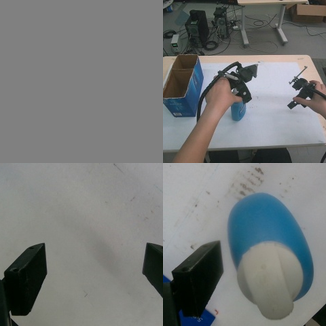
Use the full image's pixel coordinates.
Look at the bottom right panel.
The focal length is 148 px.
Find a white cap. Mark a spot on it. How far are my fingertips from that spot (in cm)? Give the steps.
Where the fingertips would meet: pixel (276, 254), depth ≈ 11.4 cm
White cap: pixel (270, 265), depth ≈ 6.4 cm
Forward = object depth − fingertip depth = 6.4 − 11.4 = -5.0 cm
Right of the fingertips ≈ -0.7 cm
Down from the fingertips ≈ 0.1 cm
Total distance = √(forward² + right² + down²) = √((-5.0)² + (-0.7)² + 0.1²) = 5.0 cm
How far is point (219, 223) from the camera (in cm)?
26.0
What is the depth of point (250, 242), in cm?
7.8
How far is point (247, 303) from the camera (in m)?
0.282
